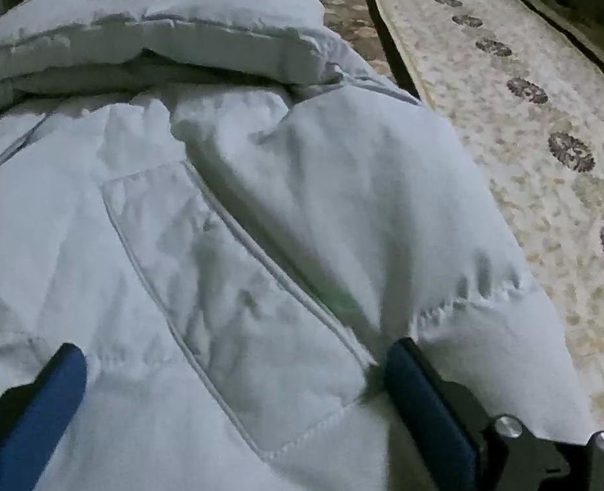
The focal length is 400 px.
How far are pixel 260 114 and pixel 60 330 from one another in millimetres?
146

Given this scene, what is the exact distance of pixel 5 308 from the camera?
0.325 feet

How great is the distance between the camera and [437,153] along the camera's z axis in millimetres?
155

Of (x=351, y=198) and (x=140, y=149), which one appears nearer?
(x=351, y=198)

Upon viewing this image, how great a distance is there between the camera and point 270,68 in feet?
0.710

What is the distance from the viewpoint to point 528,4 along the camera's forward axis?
0.531 m

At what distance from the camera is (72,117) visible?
19.7 cm

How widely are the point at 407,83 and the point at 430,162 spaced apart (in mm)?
205

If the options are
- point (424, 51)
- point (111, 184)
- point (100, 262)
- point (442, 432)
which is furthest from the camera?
point (424, 51)

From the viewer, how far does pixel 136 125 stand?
192 mm

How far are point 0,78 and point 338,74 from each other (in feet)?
0.730

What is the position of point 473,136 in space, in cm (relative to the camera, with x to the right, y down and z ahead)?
(13.0, -7.8, 27.3)

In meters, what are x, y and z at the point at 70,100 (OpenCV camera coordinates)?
(-0.146, -0.094, 0.217)

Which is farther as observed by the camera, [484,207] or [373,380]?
[484,207]

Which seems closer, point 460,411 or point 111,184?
point 460,411

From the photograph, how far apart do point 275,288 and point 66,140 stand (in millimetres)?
140

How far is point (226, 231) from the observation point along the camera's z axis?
143 mm

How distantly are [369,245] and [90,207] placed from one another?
0.108 metres

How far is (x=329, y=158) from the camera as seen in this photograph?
158 mm

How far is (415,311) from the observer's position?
0.115m

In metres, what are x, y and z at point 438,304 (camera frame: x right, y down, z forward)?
(0.041, 0.017, 0.115)

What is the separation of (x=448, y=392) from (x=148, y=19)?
228 millimetres

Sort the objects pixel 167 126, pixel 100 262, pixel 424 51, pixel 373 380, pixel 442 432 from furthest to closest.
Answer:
1. pixel 424 51
2. pixel 167 126
3. pixel 100 262
4. pixel 373 380
5. pixel 442 432
